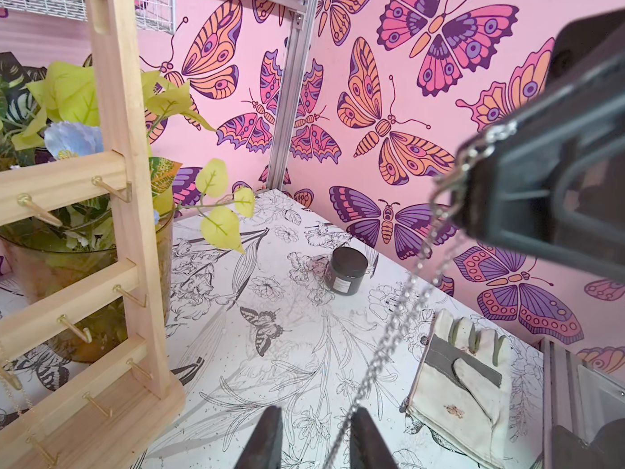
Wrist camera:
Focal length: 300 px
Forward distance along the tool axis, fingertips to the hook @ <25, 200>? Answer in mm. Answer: About 97 mm
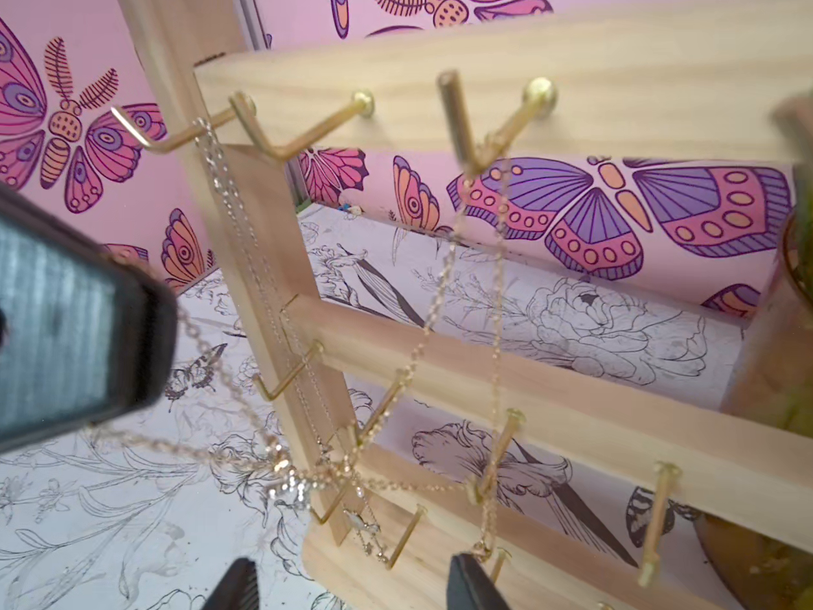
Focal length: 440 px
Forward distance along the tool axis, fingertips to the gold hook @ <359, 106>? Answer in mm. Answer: About 50 mm
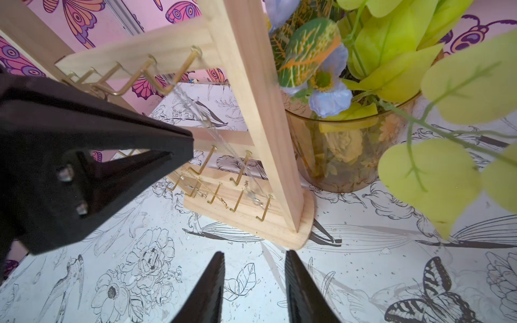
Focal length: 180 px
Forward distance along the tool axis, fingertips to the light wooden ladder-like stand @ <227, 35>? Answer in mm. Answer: About 28 mm
